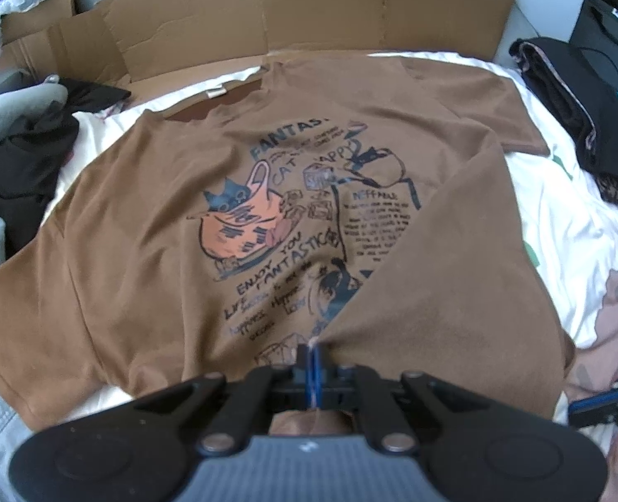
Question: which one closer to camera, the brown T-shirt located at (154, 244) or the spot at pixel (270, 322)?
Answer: the spot at pixel (270, 322)

